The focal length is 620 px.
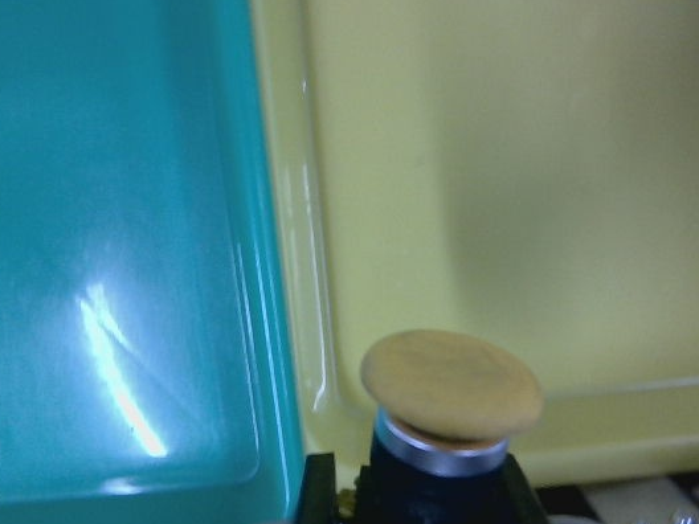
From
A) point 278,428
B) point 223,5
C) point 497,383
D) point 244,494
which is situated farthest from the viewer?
point 244,494

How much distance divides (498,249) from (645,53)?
0.093 m

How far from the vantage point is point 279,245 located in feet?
0.709

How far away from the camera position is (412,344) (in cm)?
14.8

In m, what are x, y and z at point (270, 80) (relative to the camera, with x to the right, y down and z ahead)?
(-0.026, -0.061, 0.206)

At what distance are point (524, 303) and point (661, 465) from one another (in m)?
0.079

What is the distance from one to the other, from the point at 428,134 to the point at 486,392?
0.131m

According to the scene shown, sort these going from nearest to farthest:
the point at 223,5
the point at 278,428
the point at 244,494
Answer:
the point at 223,5 < the point at 278,428 < the point at 244,494

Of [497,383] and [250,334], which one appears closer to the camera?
[497,383]

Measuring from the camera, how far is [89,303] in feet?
0.806

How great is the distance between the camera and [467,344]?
149 mm

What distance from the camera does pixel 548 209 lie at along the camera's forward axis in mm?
245

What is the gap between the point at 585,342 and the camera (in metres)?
0.255

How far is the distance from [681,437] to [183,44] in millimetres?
240

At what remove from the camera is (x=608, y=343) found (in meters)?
0.255

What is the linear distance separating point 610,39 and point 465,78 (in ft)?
0.188

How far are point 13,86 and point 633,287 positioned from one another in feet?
0.832

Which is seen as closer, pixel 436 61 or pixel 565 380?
pixel 436 61

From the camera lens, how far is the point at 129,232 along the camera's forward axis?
0.789ft

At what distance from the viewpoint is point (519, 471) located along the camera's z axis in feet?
0.471

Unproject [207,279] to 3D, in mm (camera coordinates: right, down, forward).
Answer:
(-56, 7, 243)

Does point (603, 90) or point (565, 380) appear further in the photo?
point (565, 380)

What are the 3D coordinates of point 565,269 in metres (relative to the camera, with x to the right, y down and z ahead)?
(0.088, 0.003, 0.250)
